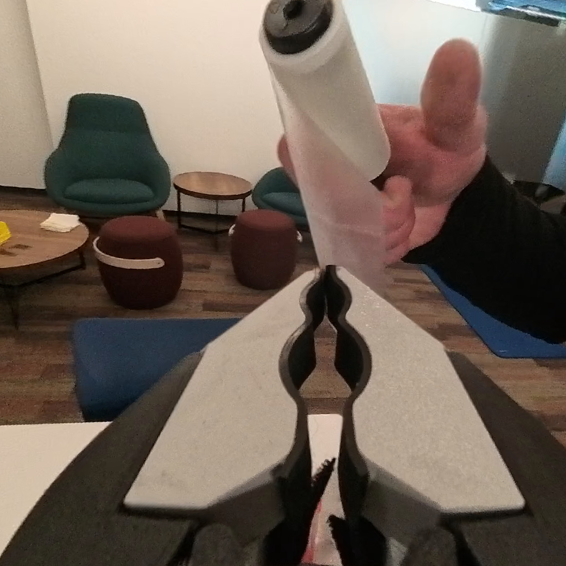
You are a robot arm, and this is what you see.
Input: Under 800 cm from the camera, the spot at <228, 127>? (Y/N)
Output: Y
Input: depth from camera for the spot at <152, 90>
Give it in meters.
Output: 3.412 m
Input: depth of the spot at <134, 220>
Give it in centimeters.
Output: 251.6 cm
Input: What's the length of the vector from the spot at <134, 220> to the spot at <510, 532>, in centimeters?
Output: 263.2 cm
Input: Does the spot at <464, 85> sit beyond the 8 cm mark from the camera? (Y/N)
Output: Y
